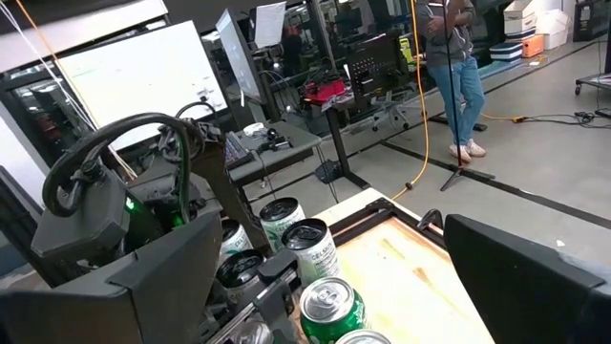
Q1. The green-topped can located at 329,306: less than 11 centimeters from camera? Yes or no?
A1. no

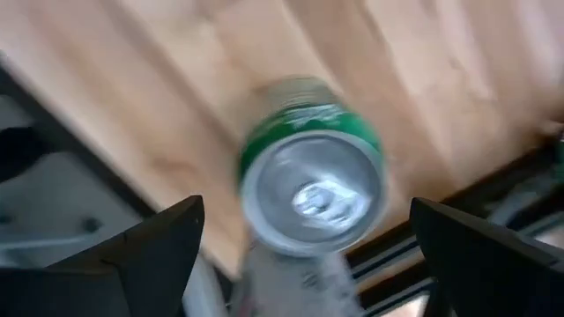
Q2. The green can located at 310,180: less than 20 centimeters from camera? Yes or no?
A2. yes

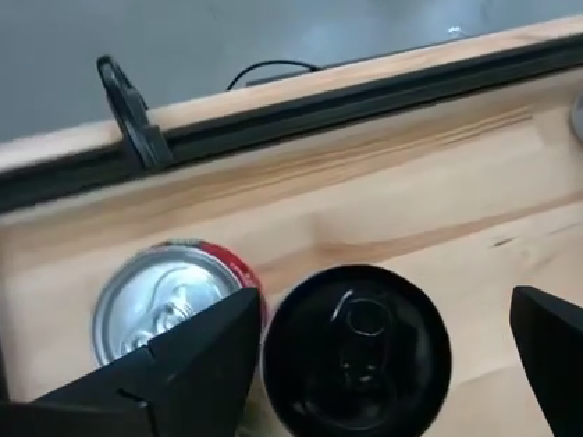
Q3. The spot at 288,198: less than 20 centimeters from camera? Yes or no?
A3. no

